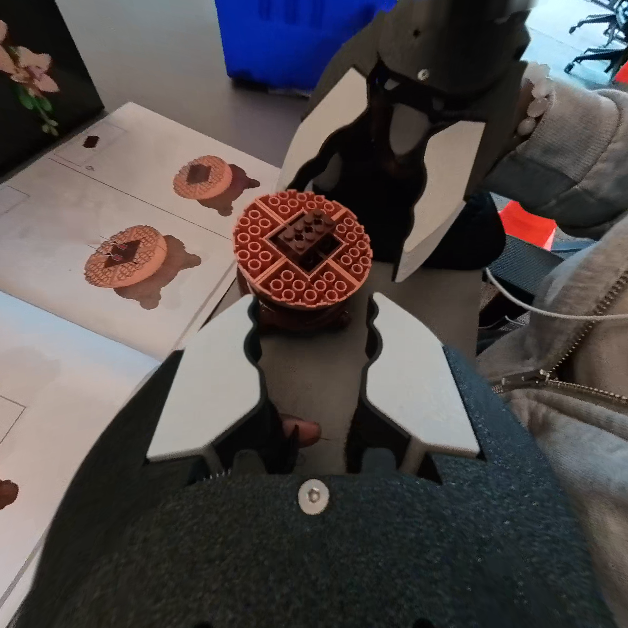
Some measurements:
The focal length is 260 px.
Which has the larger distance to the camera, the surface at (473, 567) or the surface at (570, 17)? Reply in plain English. The surface at (570, 17).
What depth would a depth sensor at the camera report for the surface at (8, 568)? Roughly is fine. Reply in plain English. Around 11cm.
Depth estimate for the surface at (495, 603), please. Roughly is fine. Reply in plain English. Close to 4cm.
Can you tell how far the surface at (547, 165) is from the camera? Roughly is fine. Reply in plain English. Close to 21cm.
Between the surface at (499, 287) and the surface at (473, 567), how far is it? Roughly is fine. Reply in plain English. Roughly 23cm.
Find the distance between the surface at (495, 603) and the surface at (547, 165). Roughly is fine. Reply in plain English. It comes to 28cm.
